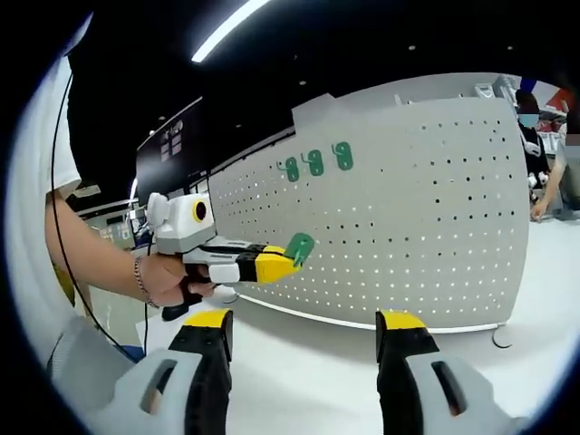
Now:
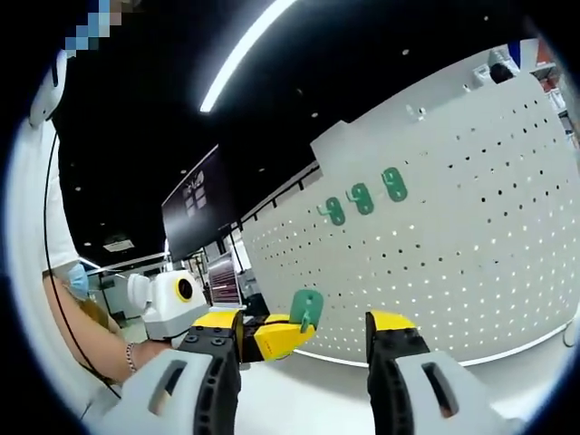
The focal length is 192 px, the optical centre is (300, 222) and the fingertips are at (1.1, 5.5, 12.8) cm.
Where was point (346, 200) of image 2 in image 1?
[301, 160]
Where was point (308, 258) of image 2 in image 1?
[263, 208]
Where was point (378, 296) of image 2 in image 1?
[324, 260]
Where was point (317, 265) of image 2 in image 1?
[270, 215]
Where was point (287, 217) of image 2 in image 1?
[252, 169]
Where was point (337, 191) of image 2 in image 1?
[296, 152]
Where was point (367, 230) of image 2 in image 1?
[315, 190]
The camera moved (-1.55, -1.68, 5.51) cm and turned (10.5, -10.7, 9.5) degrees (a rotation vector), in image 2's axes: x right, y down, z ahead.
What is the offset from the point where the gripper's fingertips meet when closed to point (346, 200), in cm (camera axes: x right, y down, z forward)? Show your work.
Same point in image 1: (301, 160)
Lens distortion: too large to triangulate
Depth by eye ~ 27.7 cm
Right of the camera = (x - centre x) * depth / focal length = (346 - 300) * 27.7 / 192 = 6.6 cm
Down from the camera = (y - centre y) * depth / focal length = (200 - 222) * 27.7 / 192 = -3.2 cm
From the fingertips = (right, down, depth) - fingertips = (6.6, -3.2, 27.7) - (1.1, 5.5, 12.8) = (5.5, -8.7, 14.9) cm
Would closing now pinch that exact spot? no
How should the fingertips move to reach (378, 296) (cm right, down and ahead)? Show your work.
Same point in image 1: (324, 260)
Lens distortion: too large to triangulate
Depth by eye ~ 26.3 cm
Right of the camera ~ 11.9 cm
Down from the camera ~ 11.4 cm
From the fingertips = (right, down, depth) - fingertips = (11.9, 11.4, 26.3) - (1.1, 5.5, 12.8) = (10.8, 5.9, 13.5) cm
Would closing now pinch that exact spot? no
